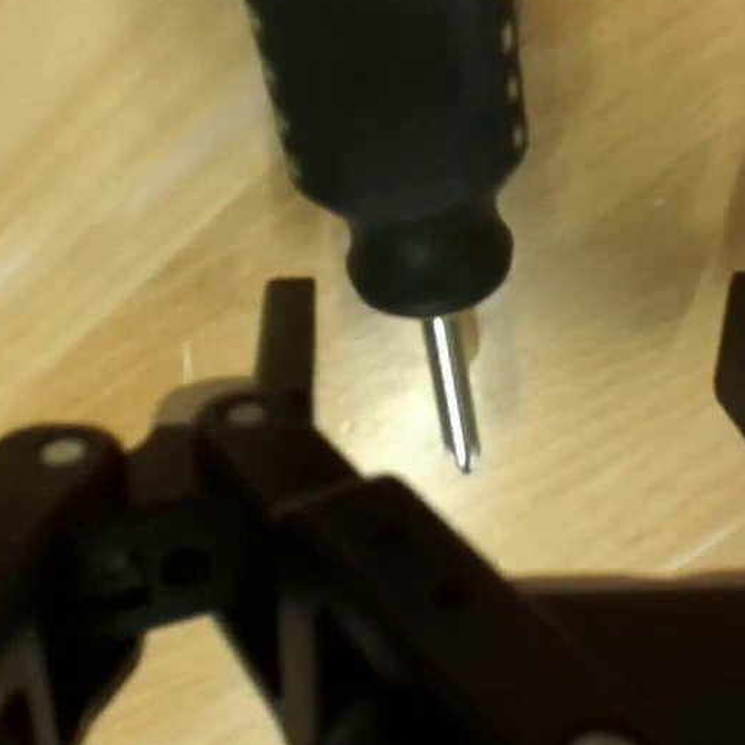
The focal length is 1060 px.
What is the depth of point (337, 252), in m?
0.210
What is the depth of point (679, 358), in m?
0.219
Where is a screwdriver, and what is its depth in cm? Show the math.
Position in the image: (394, 56)
Opposite edges: (290, 173), (527, 131)
Size in the image = sqrt((527 - 290)**2 + (173 - 131)**2) = 241 px
True size ~ 3.8 cm
Distance from the camera = focal length * true size / size in the image = 1060 * 3.8 / 241 = 16.7 cm
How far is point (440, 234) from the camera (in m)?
0.175
